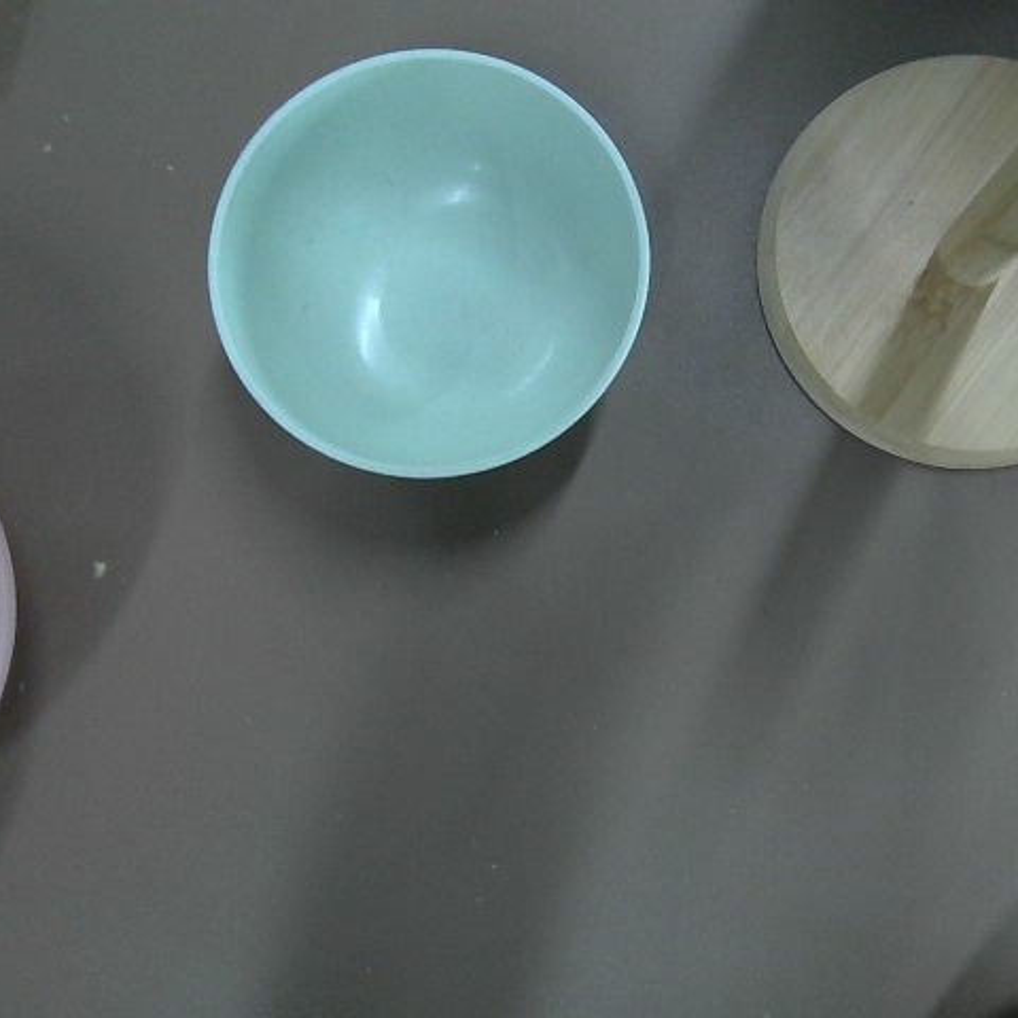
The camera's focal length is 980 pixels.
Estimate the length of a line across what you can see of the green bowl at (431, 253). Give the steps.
Physical span ≈ 13.4 cm
Opposite edges: (208, 264), (647, 264)
Span in pixels = 647 - 208 = 439 px
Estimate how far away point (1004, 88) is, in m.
0.355
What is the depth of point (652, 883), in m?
0.338
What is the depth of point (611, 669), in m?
0.345
